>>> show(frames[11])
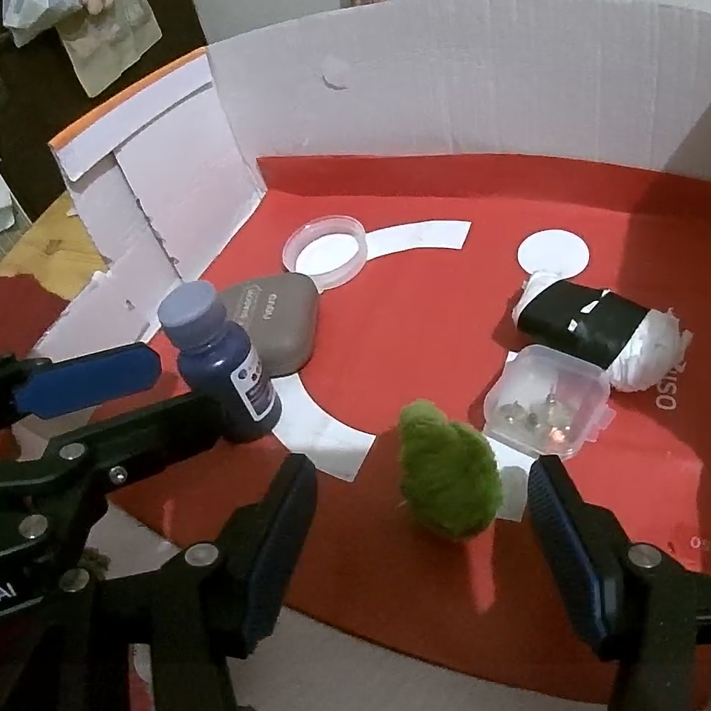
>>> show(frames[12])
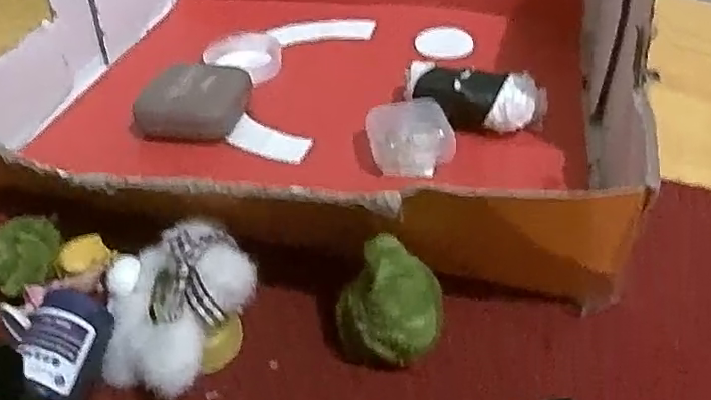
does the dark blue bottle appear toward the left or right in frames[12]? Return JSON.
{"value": "left"}
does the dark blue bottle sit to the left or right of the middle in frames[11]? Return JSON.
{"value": "left"}
